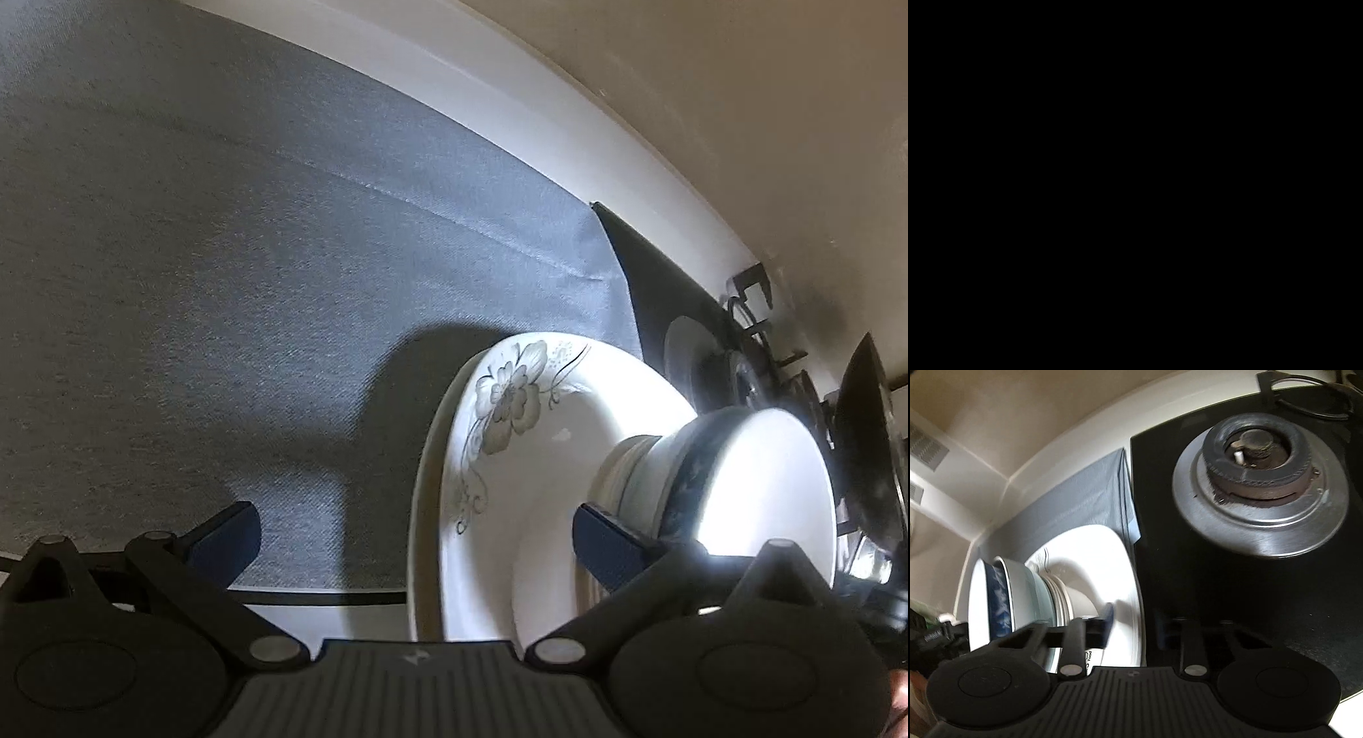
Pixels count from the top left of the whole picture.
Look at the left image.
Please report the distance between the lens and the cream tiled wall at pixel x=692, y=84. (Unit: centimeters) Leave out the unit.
33.7
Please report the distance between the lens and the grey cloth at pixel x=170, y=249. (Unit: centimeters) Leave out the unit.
16.1
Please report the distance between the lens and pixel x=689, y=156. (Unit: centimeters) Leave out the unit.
40.0
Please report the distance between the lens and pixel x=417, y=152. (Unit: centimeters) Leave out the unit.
26.5
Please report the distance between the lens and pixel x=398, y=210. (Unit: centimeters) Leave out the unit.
24.0
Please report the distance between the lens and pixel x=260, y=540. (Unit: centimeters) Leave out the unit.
12.5
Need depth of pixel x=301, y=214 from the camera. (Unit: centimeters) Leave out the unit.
20.3
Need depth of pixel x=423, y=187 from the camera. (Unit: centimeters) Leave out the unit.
25.8
